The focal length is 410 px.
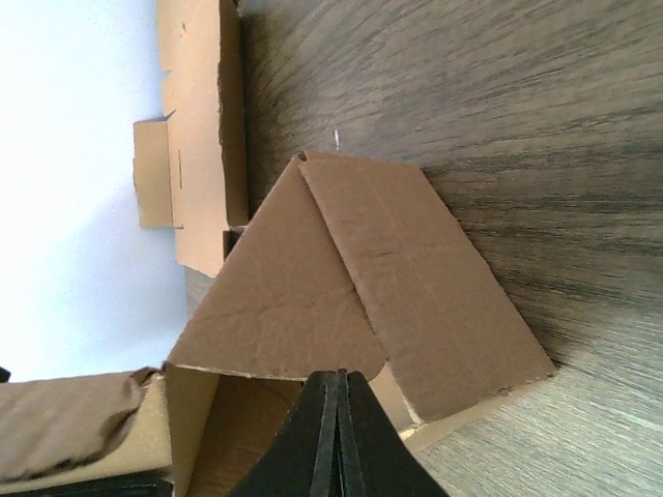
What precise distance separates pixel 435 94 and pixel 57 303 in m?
0.696

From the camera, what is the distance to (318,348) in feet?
0.333

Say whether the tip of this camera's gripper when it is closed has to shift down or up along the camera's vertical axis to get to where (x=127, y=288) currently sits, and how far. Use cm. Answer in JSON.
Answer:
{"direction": "down", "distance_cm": 3.4}

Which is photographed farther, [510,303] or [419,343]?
[510,303]

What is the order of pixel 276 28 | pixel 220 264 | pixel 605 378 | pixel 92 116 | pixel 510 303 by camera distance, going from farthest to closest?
pixel 92 116 → pixel 220 264 → pixel 276 28 → pixel 510 303 → pixel 605 378

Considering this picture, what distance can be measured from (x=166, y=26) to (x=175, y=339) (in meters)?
0.520

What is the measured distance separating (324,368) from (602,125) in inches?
3.74

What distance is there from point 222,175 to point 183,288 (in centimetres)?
49.4

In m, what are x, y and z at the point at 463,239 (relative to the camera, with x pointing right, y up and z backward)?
(0.048, 0.003, -0.144)

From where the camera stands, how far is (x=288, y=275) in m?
0.114

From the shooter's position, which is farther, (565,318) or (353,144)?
(353,144)

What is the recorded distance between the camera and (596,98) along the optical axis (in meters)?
0.105

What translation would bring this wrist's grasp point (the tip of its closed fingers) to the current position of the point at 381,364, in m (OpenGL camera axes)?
(0.012, 0.005, -0.007)

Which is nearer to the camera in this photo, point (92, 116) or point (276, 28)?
point (276, 28)

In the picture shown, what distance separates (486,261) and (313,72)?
16.0 cm

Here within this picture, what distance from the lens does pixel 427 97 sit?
0.159m

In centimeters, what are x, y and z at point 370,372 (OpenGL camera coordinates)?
(1.0, -3.1, -10.0)

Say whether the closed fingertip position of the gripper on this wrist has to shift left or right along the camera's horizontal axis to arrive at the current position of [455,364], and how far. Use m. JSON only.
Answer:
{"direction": "right", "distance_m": 0.032}

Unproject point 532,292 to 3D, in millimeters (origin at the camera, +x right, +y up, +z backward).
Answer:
(64, -14, -125)

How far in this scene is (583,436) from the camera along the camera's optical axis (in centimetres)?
11.5

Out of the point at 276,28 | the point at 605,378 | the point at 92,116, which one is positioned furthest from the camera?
the point at 92,116

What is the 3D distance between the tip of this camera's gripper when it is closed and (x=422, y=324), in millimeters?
33

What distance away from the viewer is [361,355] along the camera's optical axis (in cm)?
10.3

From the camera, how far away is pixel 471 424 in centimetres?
15.1

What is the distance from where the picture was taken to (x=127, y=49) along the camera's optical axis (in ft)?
2.184

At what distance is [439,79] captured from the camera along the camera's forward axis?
0.152 m

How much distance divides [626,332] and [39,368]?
2.538ft
